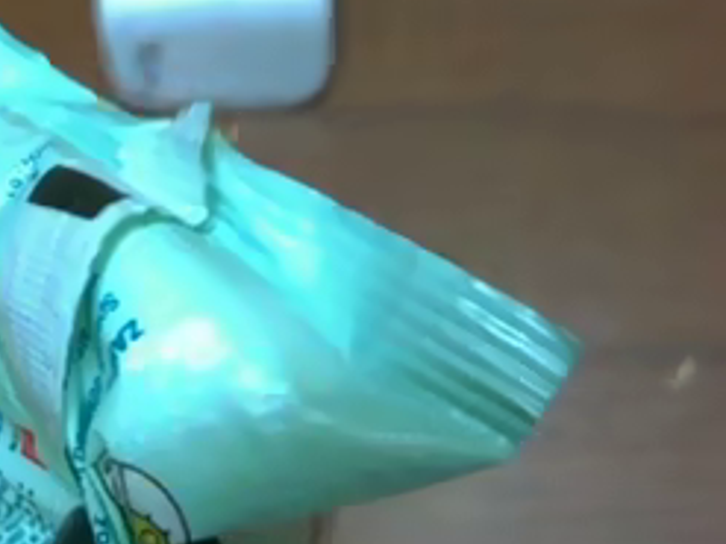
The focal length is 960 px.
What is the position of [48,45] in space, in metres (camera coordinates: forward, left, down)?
(0.411, 0.141, -0.103)

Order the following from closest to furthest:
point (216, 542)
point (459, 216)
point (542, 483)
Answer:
point (216, 542), point (542, 483), point (459, 216)

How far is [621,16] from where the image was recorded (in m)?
0.418

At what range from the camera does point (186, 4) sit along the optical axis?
35.2 cm

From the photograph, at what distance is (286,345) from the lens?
87mm

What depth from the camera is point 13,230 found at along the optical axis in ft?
0.300

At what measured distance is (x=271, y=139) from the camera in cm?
39.4

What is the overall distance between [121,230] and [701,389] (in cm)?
30.6

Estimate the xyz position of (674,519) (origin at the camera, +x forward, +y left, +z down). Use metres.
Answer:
(0.345, -0.097, 0.079)

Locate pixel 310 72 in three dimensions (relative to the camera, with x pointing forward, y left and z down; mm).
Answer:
(386, 22, -80)

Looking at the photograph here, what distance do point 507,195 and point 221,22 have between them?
128mm

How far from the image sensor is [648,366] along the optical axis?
36.3 cm

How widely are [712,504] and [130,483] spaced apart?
300 mm

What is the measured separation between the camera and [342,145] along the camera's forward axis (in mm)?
393

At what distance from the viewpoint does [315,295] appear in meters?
0.093

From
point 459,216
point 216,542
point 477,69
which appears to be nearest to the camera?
point 216,542

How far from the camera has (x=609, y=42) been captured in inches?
16.27

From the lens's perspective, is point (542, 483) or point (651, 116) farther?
point (651, 116)

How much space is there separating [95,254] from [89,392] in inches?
0.51

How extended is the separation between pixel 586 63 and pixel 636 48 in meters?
0.020

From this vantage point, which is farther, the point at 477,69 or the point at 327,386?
the point at 477,69

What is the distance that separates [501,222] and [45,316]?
306mm

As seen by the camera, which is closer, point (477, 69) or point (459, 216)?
point (459, 216)
